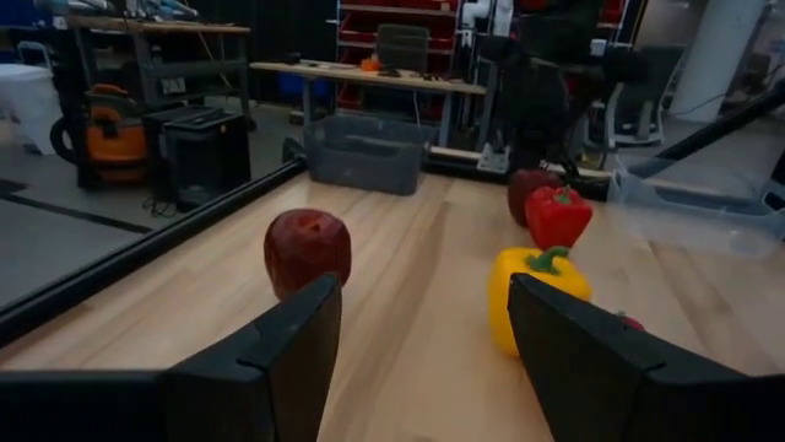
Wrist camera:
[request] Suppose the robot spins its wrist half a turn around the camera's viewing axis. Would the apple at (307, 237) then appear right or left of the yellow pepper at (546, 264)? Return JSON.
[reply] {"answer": "right"}
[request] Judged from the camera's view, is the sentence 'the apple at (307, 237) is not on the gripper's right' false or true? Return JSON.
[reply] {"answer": "true"}
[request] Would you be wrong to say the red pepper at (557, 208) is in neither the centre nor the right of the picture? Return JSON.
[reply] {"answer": "yes"}
